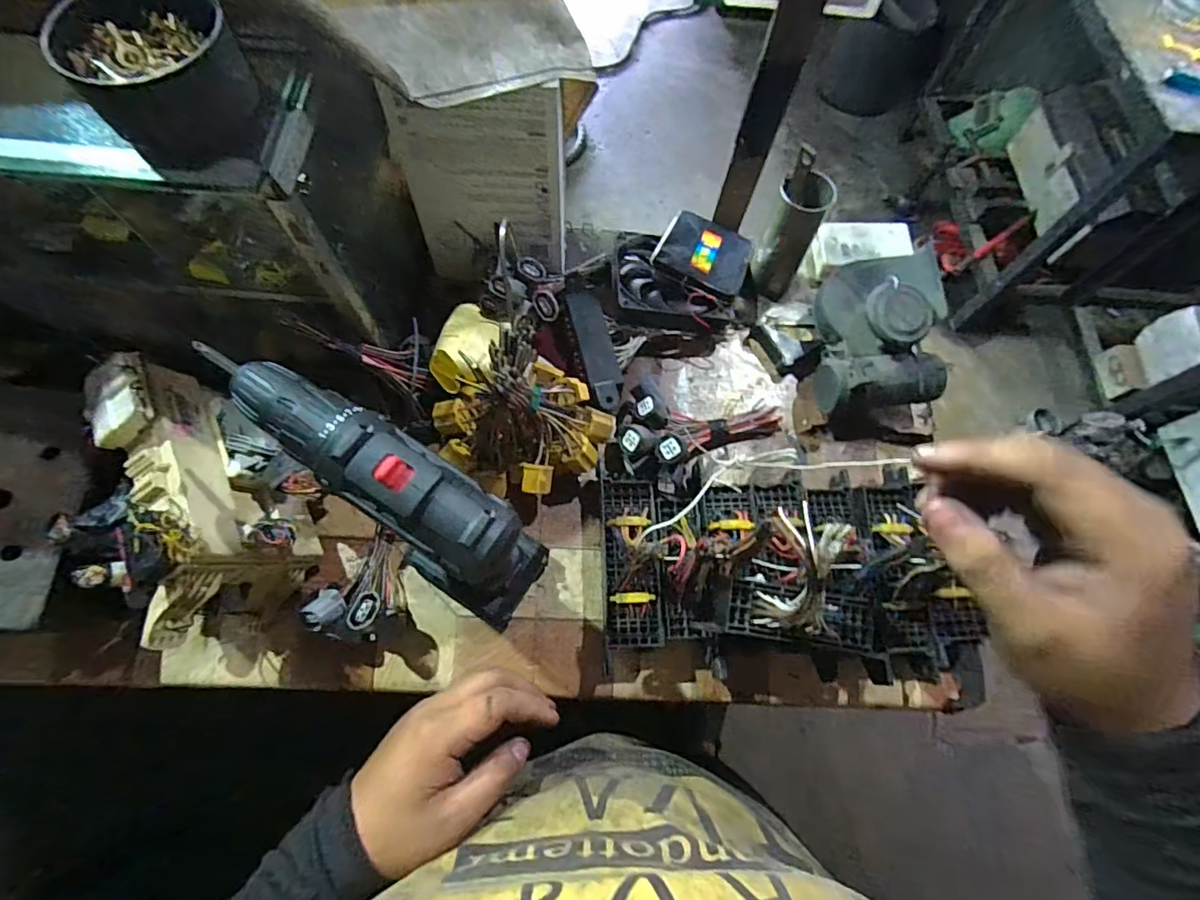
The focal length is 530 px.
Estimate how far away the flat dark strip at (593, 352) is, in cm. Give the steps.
Endpoints: (577, 290), (614, 411)
Real span ≈ 12.2 cm
Span in the image = √((614 - 577)² + (411 - 290)²) = 127 px
Depth = focal length × real span / span in the image = 530 × 12.2 / 127 = 50.9 cm
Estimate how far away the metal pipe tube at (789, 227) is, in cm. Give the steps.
Endpoints: (821, 172), (756, 293)
Real span ≈ 13.8 cm
Span in the image = √((821 - 756)² + (293 - 172)²) = 137 px
Depth = focal length × real span / span in the image = 530 × 13.8 / 137 = 53.4 cm
